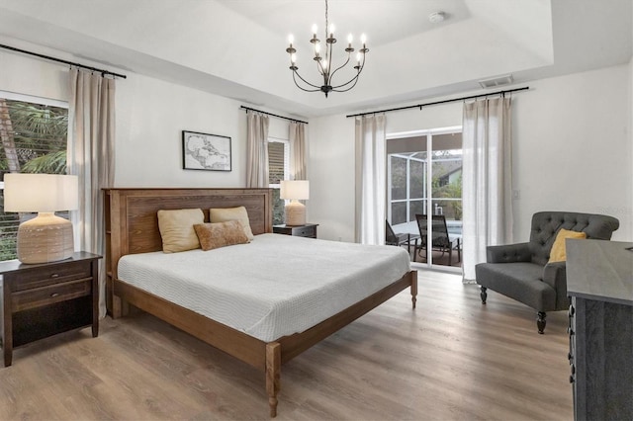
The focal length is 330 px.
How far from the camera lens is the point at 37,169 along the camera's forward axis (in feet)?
9.97

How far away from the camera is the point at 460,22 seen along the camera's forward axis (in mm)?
3875

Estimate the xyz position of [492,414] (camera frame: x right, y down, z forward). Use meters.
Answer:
(0.98, 1.14, 1.84)

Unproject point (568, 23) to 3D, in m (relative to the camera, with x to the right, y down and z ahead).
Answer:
(1.97, -1.47, 2.58)

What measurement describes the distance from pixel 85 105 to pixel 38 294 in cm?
180

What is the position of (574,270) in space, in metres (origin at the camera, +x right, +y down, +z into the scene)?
(1.05, 0.24, 1.34)

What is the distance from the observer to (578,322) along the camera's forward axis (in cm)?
109

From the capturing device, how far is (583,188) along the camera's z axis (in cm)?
385

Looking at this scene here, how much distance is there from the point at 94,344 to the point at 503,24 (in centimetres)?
493

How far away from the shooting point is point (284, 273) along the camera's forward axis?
2545mm

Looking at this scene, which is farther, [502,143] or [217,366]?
[502,143]

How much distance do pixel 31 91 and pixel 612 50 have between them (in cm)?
548

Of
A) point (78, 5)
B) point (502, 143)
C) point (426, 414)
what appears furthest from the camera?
point (502, 143)

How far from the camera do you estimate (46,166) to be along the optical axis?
3.10 metres

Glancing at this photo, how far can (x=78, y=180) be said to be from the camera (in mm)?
3143

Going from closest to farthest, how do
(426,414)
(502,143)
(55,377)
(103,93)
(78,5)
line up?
(426,414), (55,377), (78,5), (103,93), (502,143)

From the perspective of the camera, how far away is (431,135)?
5039 mm

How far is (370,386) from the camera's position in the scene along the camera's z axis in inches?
83.2

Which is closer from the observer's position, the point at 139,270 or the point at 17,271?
the point at 17,271

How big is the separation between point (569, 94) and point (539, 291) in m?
2.55

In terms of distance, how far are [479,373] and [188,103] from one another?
4178mm

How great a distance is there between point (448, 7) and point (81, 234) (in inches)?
175

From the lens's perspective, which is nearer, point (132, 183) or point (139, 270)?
point (139, 270)
